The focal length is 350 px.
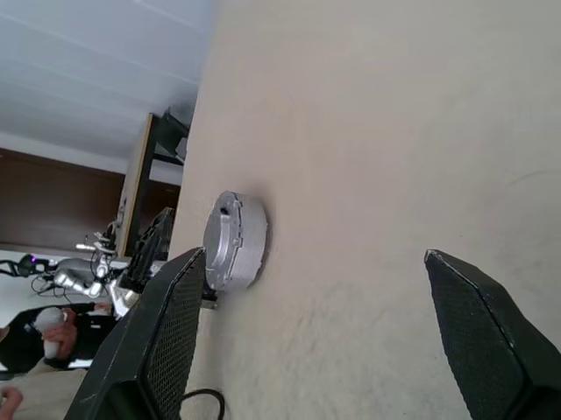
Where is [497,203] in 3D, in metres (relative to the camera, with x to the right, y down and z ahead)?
(0.096, -0.003, 0.149)

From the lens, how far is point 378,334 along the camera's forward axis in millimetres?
191

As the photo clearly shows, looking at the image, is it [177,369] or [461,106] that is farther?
[461,106]

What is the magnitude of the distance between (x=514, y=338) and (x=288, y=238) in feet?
0.748

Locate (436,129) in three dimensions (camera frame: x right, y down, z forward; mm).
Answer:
(87, -44, 186)

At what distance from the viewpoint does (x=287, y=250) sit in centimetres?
28.9

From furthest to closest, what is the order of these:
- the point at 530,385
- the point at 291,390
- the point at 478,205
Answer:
the point at 291,390 → the point at 478,205 → the point at 530,385

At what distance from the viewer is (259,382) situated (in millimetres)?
286

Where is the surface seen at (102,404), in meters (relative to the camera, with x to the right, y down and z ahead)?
(-0.029, 0.032, 0.057)

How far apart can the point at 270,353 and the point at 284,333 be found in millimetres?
26

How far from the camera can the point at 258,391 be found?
28.4cm

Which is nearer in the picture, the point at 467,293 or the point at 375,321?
the point at 467,293

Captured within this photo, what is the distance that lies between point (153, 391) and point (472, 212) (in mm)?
151

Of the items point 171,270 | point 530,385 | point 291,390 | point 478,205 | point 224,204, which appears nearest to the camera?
point 530,385

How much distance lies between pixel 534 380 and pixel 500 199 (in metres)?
0.107

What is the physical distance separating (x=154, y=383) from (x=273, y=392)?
22.8 cm

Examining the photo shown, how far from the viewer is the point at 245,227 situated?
1.053 feet

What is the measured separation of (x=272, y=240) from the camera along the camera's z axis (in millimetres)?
313

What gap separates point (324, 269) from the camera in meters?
0.244

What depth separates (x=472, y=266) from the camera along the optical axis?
0.090 metres

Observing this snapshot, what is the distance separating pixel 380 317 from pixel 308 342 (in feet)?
0.223

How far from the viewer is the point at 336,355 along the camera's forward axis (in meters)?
0.215

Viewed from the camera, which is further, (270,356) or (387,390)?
(270,356)
